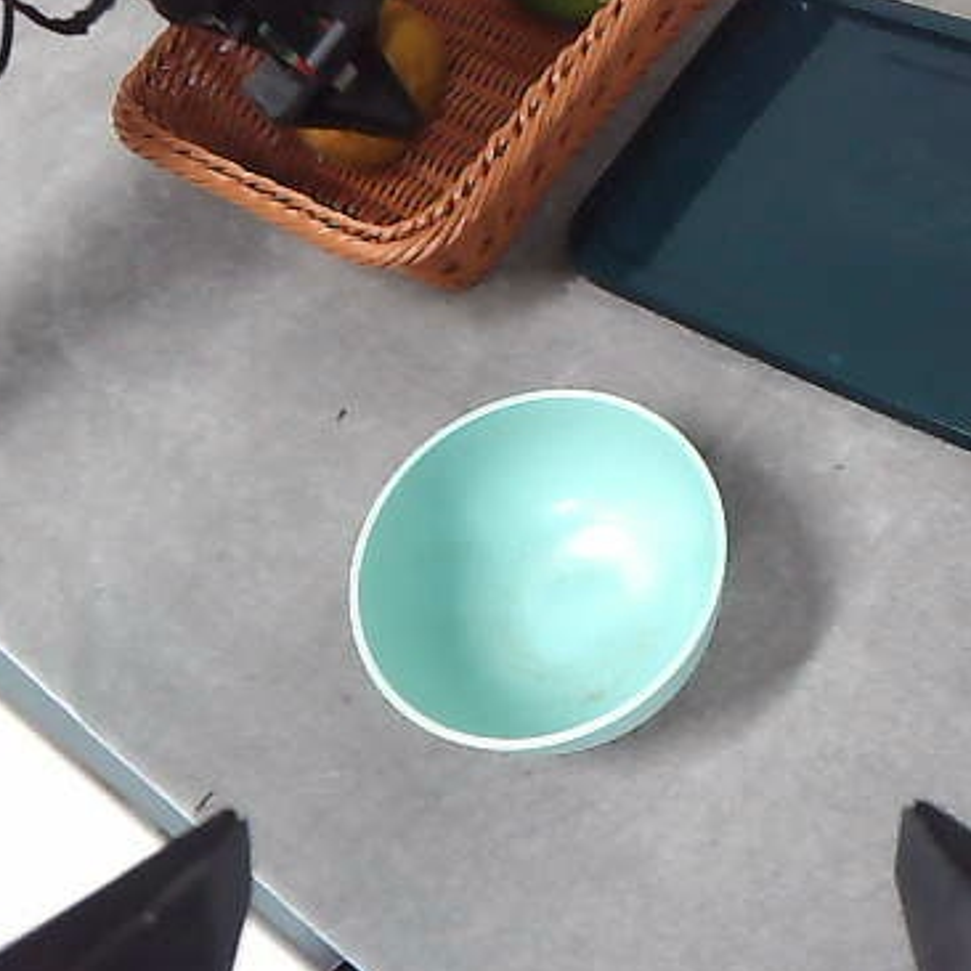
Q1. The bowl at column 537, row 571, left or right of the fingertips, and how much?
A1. 13 mm to the left to line up with the bowl at column 537, row 571.

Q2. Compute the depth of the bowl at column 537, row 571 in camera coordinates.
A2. 418 mm or so.

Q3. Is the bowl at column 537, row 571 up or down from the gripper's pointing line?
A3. In the tool frame, the vertical direction toward the bowl at column 537, row 571 is down.

